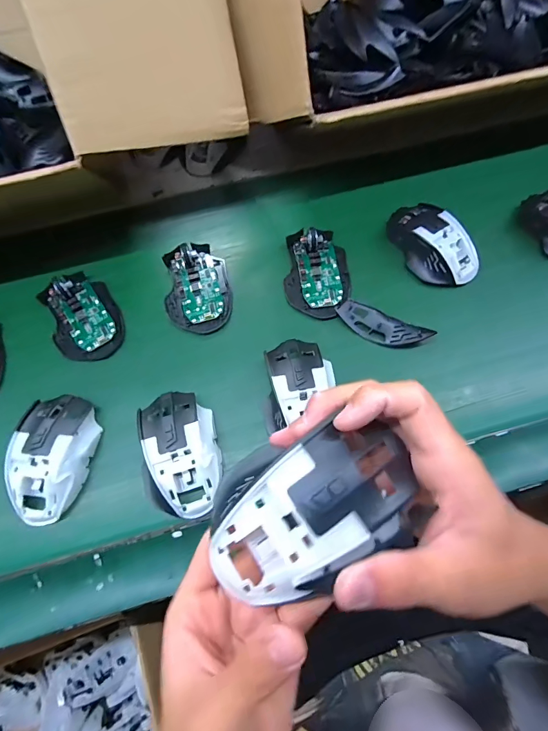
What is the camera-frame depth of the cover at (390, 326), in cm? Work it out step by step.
Edge pixels: (336, 308), (424, 341)
True size across the line of sight: about 10.1 cm
Apparent size = sqrt((424 - 336)^2 + (341 - 308)^2) = 94 px
Focal length: about 370 px
Depth = focal length * true size / apparent size = 370 * 10.1 / 94 = 39.8 cm
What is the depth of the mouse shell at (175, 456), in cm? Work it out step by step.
Edge pixels: (169, 392), (195, 520)
True size across the line of sight: about 12.1 cm
Apparent size = sqrt((195 - 169)^2 + (520 - 392)^2) = 131 px
Depth = focal length * true size / apparent size = 370 * 12.1 / 131 = 34.2 cm
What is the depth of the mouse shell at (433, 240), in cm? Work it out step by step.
Edge pixels: (390, 241), (473, 241)
True size across the line of sight: about 9.5 cm
Apparent size = 473 - 390 = 83 px
Depth = focal length * true size / apparent size = 370 * 9.5 / 83 = 42.3 cm
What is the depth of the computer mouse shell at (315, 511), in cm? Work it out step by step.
Edge pixels: (212, 512), (414, 512)
True size across the line of sight: about 10.0 cm
Apparent size = 414 - 212 = 202 px
Depth = focal length * true size / apparent size = 370 * 10.0 / 202 = 18.3 cm
